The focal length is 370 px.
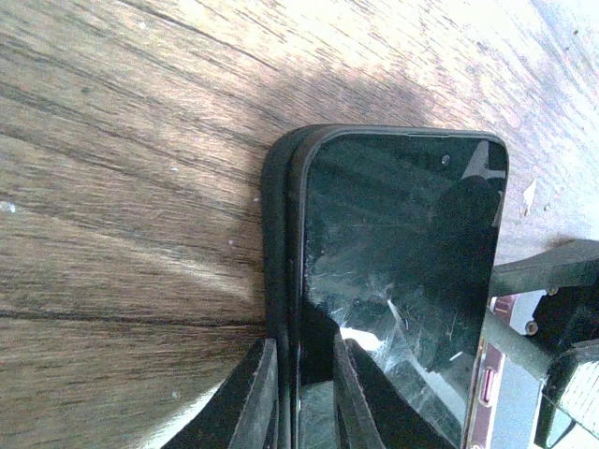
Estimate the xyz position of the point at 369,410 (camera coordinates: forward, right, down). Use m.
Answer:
(0.059, 0.011, 0.029)

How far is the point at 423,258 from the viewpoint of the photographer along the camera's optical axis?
0.102m

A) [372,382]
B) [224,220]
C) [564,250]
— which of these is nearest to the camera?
[372,382]

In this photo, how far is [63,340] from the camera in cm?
7.1

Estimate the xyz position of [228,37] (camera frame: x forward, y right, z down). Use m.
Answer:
(0.083, -0.017, -0.043)

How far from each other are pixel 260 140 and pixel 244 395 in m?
0.058

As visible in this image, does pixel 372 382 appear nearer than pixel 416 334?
Yes

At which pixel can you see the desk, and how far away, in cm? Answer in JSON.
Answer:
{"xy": [112, 187], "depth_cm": 7.2}

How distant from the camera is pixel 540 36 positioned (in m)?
0.181

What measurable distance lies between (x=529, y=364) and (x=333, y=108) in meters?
0.133

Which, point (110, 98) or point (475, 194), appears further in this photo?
point (475, 194)

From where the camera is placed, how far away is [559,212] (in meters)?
0.235

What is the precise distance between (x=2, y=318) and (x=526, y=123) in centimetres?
21.8

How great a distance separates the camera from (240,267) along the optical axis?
93 mm

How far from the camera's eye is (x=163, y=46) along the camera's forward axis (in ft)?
0.244

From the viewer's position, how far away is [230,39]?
0.272 feet

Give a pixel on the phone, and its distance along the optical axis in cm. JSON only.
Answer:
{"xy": [402, 271], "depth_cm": 9.9}

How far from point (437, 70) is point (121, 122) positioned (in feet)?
0.363

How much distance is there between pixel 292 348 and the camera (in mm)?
89
